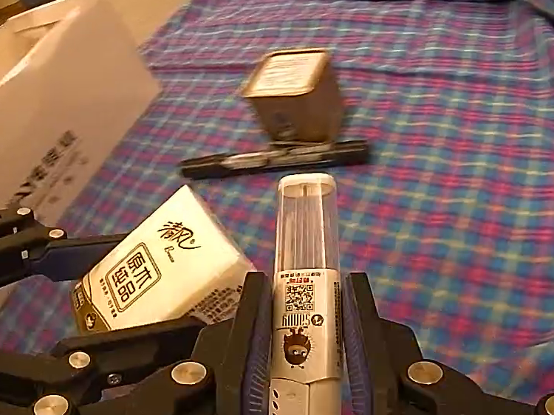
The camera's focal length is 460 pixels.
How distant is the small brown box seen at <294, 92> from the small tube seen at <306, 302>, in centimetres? 16.6 cm
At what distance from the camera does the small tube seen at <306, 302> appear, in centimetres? 11.6 cm
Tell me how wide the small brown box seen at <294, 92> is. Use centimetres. 5.9 cm
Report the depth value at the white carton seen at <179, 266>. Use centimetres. 16.0 cm
